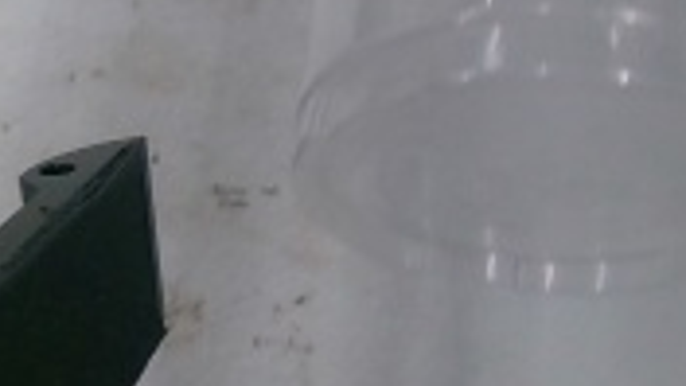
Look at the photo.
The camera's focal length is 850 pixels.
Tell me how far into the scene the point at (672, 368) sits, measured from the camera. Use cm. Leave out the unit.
20
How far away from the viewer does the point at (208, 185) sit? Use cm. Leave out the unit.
21
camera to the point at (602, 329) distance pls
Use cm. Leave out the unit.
20
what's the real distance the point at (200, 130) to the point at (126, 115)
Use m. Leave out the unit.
0.02
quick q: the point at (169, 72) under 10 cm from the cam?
No.
